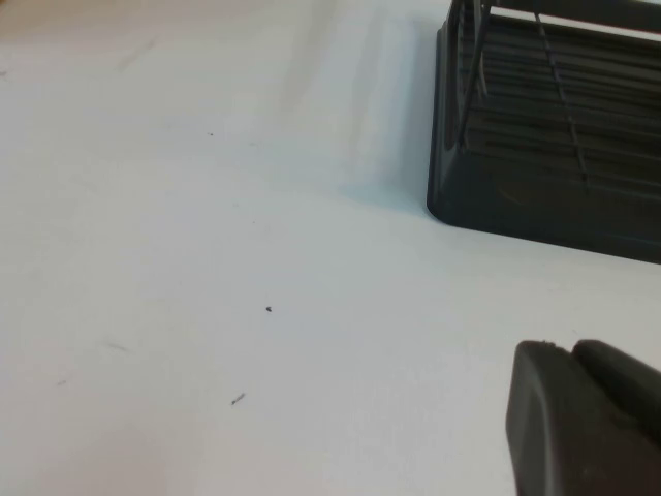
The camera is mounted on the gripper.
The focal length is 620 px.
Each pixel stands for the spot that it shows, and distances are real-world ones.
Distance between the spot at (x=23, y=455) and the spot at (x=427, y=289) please 0.186 metres.
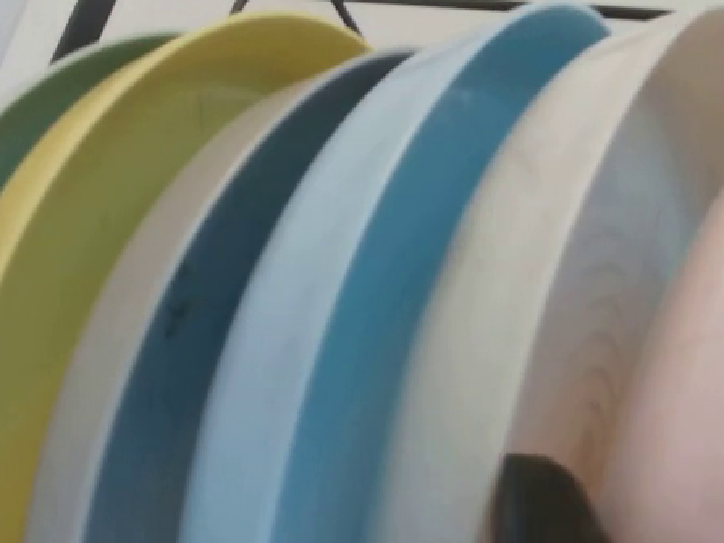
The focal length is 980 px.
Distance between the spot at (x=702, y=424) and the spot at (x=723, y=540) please 0.012 metres.
